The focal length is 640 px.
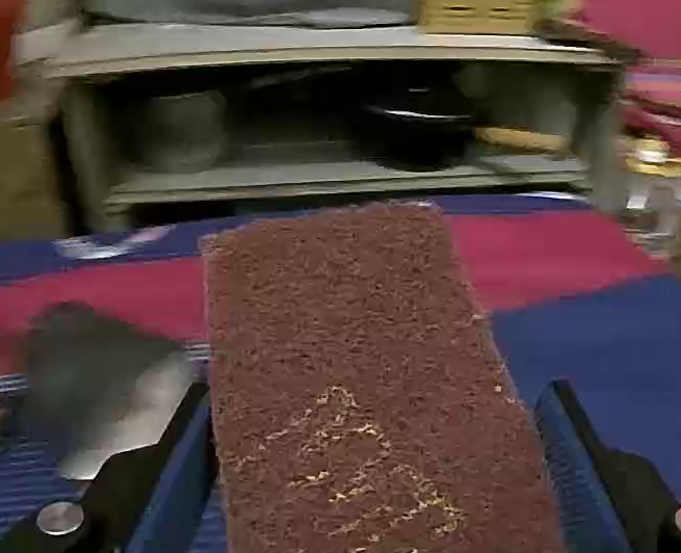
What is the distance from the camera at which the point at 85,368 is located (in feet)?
0.903

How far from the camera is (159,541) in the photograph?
79 mm

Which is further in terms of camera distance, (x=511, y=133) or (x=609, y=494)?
(x=511, y=133)

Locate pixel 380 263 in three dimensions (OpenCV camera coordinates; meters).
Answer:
(0.008, -0.003, 0.130)

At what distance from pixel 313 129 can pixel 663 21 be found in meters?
0.820

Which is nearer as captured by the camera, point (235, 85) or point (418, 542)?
point (418, 542)

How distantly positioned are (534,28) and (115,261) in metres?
0.670

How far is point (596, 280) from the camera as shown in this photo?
399 millimetres

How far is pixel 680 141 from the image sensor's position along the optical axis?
1.310 m

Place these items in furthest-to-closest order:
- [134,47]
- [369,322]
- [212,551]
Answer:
[134,47] > [212,551] > [369,322]

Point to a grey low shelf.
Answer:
(336, 116)

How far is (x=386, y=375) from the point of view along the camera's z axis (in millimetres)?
116

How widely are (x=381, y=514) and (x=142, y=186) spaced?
82.5 centimetres

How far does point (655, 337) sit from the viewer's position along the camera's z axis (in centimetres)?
34.9

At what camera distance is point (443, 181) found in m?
0.882

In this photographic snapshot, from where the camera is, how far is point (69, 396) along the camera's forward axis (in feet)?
0.891

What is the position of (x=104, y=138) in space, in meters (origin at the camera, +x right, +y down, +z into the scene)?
(-0.322, -0.182, 0.818)

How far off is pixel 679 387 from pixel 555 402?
0.852 feet
